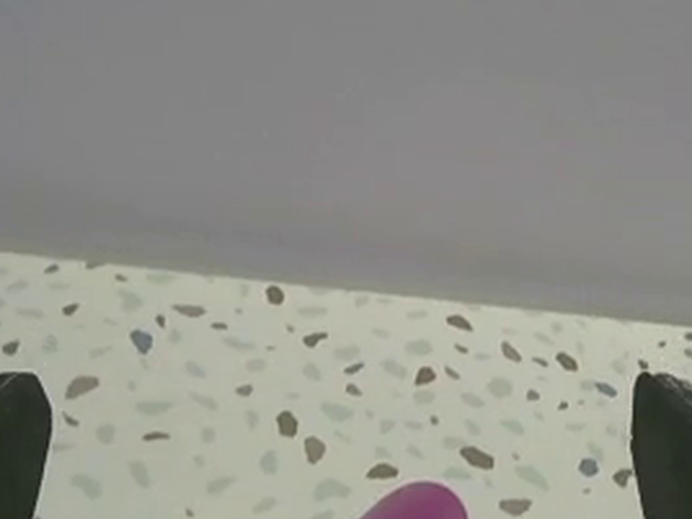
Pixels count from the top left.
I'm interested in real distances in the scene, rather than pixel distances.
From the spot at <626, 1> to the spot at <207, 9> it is 26.2 centimetres.
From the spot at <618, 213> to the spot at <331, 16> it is 26.4 centimetres.
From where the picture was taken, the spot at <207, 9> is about 60.1 centimetres away.
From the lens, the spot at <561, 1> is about 62.4 centimetres away.
